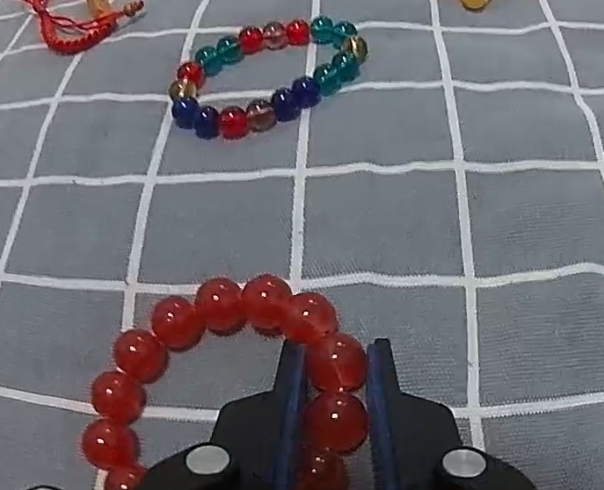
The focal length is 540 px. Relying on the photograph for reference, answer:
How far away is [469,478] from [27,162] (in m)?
0.18

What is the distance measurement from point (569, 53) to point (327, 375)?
0.16 meters

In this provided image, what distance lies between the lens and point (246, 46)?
0.655 ft

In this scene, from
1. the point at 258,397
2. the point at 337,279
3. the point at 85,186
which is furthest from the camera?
the point at 85,186

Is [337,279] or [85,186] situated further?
[85,186]

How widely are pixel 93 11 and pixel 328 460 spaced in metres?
0.21

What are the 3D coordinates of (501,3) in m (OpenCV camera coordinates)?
(0.084, -0.103, 0.204)

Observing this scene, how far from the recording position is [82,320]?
15.1 centimetres

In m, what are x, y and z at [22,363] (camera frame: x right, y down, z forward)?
(-0.085, 0.036, 0.145)

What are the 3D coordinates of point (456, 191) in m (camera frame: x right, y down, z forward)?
(0.046, -0.016, 0.157)

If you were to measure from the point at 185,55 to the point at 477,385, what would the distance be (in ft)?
0.52

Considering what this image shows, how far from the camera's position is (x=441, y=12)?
0.668 ft

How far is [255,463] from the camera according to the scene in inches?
3.08

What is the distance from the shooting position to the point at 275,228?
6.25 inches

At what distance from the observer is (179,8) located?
220 millimetres

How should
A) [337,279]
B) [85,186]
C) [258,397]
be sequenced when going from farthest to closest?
1. [85,186]
2. [337,279]
3. [258,397]

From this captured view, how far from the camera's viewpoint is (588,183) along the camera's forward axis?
0.15m

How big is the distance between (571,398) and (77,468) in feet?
0.43

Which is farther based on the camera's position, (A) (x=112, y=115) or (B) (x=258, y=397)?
(A) (x=112, y=115)

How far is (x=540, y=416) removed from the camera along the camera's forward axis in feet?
0.40

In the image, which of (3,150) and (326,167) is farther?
(3,150)

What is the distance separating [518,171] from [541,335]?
54 mm

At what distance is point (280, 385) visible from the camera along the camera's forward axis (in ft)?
0.33
